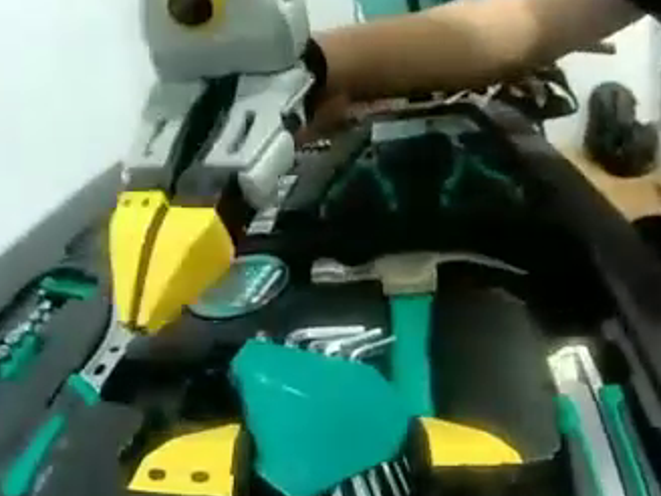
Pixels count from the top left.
Looking through the camera, the open black foam-lined toolbox at (613, 259) is about 174 millimetres away.
The range from the camera to pixel (101, 222) is 361 millimetres.
Looking through the camera, pixel (321, 430) is about 118 millimetres away.
In camera coordinates, pixel (9, 277) has a depth of 339 millimetres.
The z-distance from the camera to pixel (625, 13) is 271 millimetres.
Pixel (303, 75) lies at roughly 192 millimetres from the camera.
The z-distance from the camera to pixel (460, 325) is 163 millimetres.
Pixel (639, 434) has a depth from the camera of 98 millimetres.
